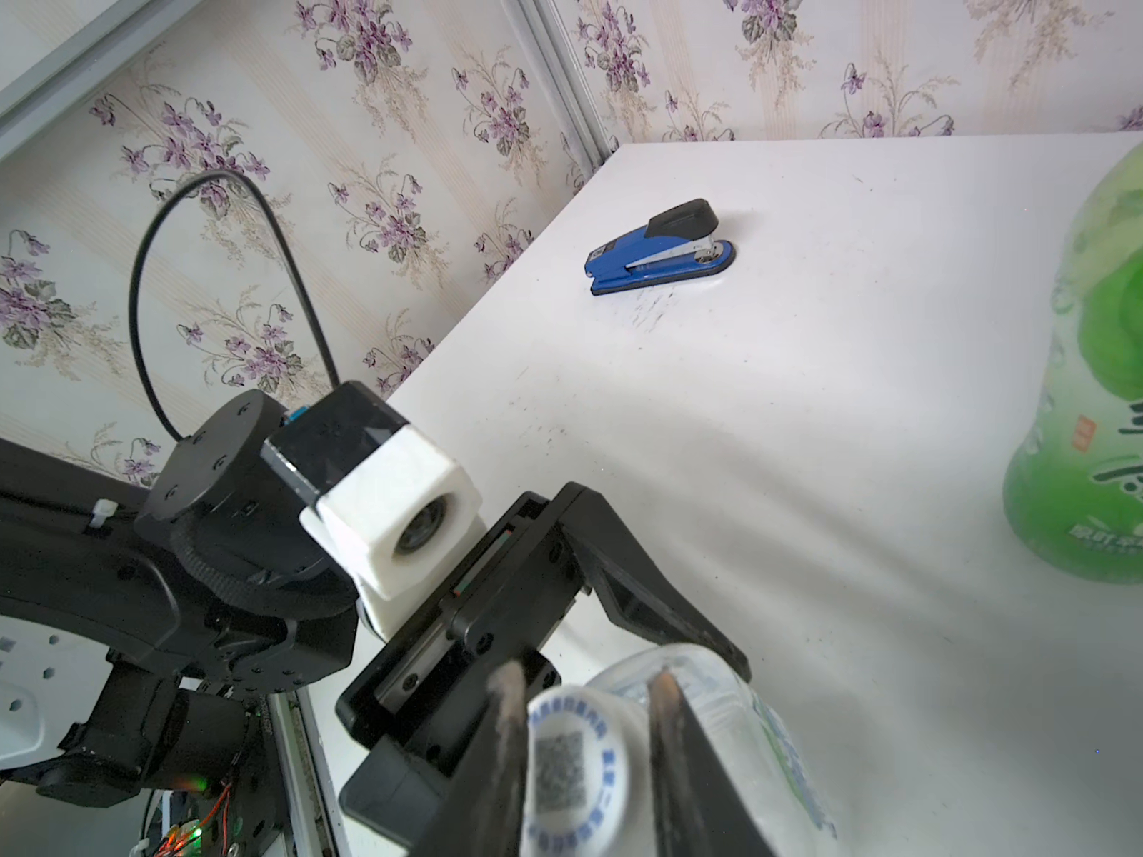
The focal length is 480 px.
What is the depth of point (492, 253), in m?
0.752
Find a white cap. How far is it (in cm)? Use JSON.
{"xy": [586, 813], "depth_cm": 8.7}
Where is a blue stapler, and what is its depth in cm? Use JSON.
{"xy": [671, 251], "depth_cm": 47.0}
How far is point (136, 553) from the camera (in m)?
0.204
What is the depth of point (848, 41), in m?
0.447
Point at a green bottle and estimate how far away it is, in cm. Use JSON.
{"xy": [1134, 459], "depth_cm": 16.8}
